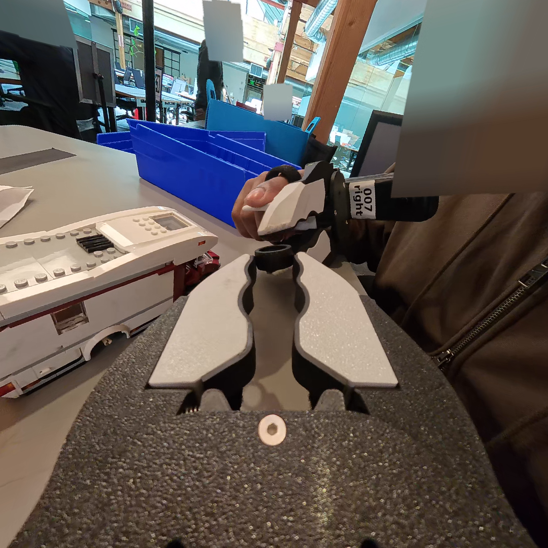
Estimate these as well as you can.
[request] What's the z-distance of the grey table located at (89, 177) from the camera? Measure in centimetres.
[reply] It's about 42.2 cm away.
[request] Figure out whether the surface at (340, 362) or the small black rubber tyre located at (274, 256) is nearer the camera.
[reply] Closer: the surface at (340, 362)
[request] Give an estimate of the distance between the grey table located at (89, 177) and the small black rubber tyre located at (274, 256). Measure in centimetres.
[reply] Roughly 47.8 cm.
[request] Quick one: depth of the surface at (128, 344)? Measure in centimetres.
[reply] I'd say 19.0 cm.
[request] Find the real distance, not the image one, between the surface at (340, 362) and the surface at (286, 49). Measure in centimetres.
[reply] It's about 605.0 cm.
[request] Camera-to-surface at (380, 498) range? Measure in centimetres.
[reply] Around 4.1 cm.
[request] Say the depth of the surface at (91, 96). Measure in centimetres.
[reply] It's 140.6 cm away.
